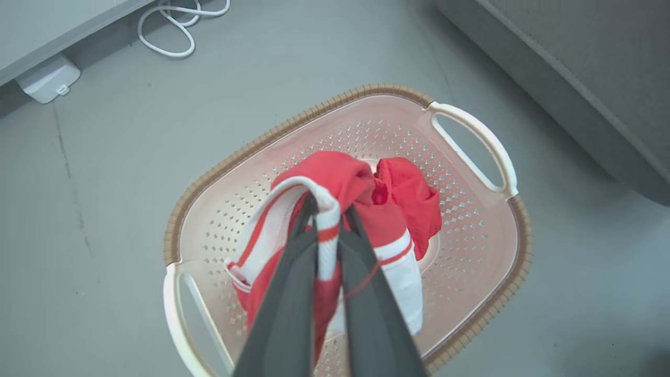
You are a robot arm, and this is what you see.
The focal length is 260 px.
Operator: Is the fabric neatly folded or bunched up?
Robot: The fabric is bunched up.
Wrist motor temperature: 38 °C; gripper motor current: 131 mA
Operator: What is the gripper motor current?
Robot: The gripper motor current is 131 mA.
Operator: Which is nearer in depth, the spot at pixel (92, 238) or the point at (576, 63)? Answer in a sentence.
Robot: Between the point at (576, 63) and the spot at pixel (92, 238), the nearer to the camera turns out to be the point at (576, 63).
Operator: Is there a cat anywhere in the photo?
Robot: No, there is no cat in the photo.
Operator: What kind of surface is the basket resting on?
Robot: It is resting on a plain grey floor.
